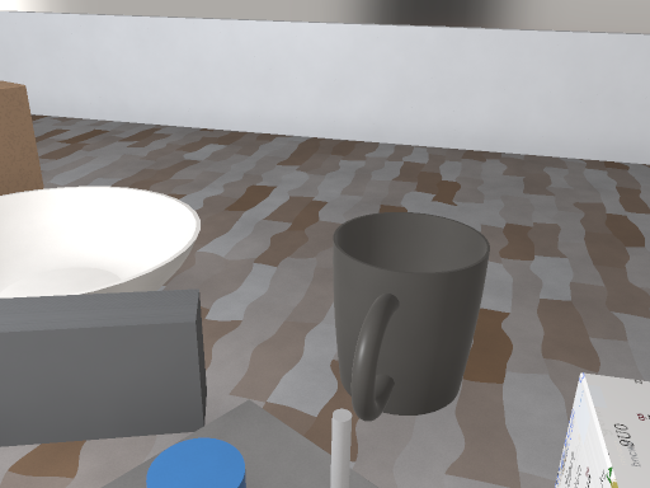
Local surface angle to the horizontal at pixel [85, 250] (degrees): 32 deg
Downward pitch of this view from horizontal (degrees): 24 deg
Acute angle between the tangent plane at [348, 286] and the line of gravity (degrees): 2 deg
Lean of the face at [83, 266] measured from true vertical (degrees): 86 deg
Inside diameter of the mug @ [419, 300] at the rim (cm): 7.3 cm
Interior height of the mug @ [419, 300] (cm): 7.7 cm
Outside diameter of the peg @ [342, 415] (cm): 0.6 cm
